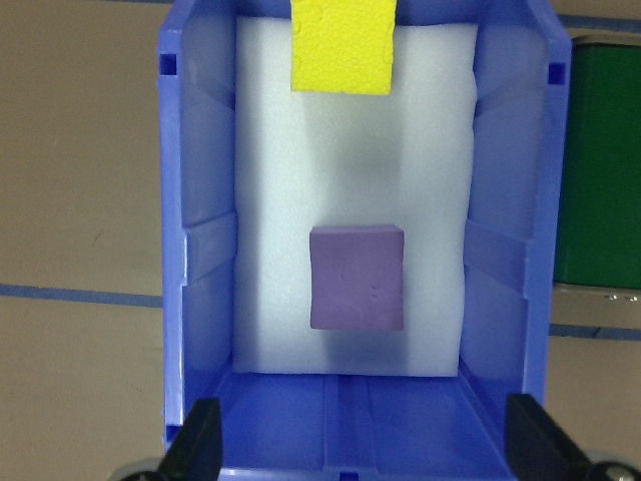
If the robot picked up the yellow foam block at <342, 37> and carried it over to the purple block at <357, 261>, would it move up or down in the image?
Down.

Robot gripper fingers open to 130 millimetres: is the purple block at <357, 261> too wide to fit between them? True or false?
False.

